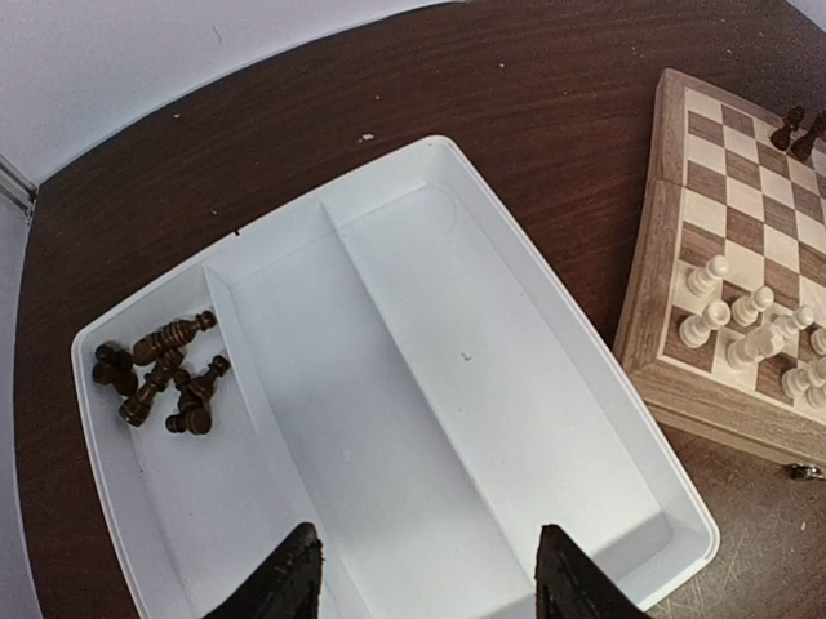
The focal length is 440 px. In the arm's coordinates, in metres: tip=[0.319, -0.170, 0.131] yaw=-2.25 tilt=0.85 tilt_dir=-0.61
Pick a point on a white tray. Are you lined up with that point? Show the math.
White tray: pixel (422, 400)
Where the gripper would land if lowered vertically: (447, 525)
Error right in the picture: about -0.012 m
Error up in the picture: about 0.065 m
Picture right, in the arm's axes = (cos(yaw), sin(yaw)) = (cos(-2.25), sin(-2.25)) = (-0.628, -0.778)
Picture up, in the arm's axes = (-sin(yaw), cos(yaw)) = (0.778, -0.628)
Move = error right * picture right + error up * picture up = -0.012 * (-0.628, -0.778) + 0.065 * (0.778, -0.628) = (0.058, -0.031) m
Target = tip + move = (0.319, -0.170) + (0.058, -0.031) = (0.377, -0.201) m
Distance to move = sqrt(0.058^2 + (-0.031)^2) = 0.066 m
Lined up (within 0.02 m)? 0.066 >= 0.02, so no
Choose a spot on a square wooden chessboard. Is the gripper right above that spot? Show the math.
Square wooden chessboard: pixel (727, 194)
Where the gripper would land if lowered vertically: (447, 525)
Error right in the picture: about 0.191 m
Error up in the picture: about 0.184 m
Picture right, in the arm's axes = (cos(yaw), sin(yaw)) = (cos(-2.25), sin(-2.25)) = (-0.628, -0.778)
Picture up, in the arm's axes = (-sin(yaw), cos(yaw)) = (0.778, -0.628)
Move = error right * picture right + error up * picture up = 0.191 * (-0.628, -0.778) + 0.184 * (0.778, -0.628) = (0.023, -0.264) m
Target = tip + move = (0.319, -0.170) + (0.023, -0.264) = (0.342, -0.434) m
Distance to move = sqrt(0.023^2 + (-0.264)^2) = 0.265 m
Lined up (within 0.02 m)? 0.265 >= 0.02, so no
